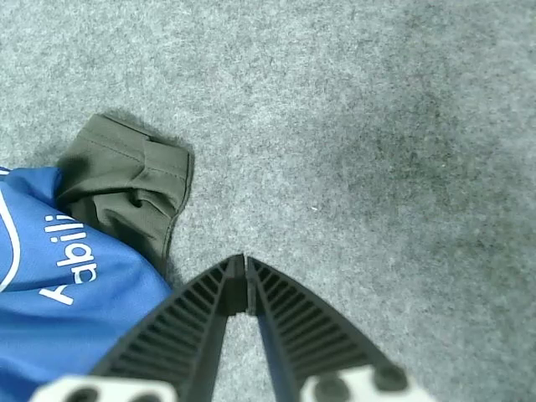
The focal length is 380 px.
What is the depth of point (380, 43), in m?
0.22
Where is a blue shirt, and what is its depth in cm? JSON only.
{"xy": [68, 311], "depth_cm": 20.2}
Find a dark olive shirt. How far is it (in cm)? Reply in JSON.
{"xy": [130, 179], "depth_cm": 22.4}
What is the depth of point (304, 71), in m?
0.23
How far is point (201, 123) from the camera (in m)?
0.24
